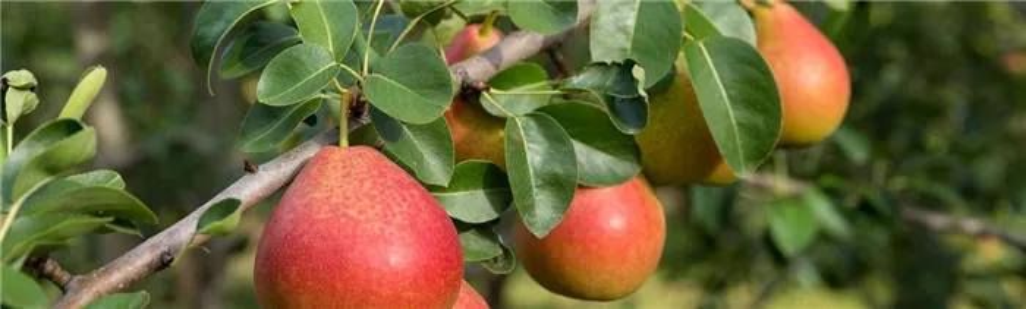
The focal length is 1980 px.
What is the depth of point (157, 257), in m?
0.80
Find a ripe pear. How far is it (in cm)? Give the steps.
Pixel: (598, 243)
Edges: (529, 274), (663, 214)
Size in pixels = √((663 − 529)² + (274 − 214)²) = 147 px
Physical size ≈ 7.3 cm
Distance from the camera = focal length × physical size ÷ size in pixels = 1980 × 7.3 ÷ 147 = 98.3 cm
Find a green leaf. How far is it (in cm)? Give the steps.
Pixel: (736, 100)
Edges: (713, 37), (758, 166)
Size in pixels = √((758 − 713)² + (166 − 37)²) = 137 px
Physical size ≈ 6.7 cm
Distance from the camera = focal length × physical size ÷ size in pixels = 1980 × 6.7 ÷ 137 = 96.8 cm
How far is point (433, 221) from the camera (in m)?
0.82
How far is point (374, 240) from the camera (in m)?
0.80
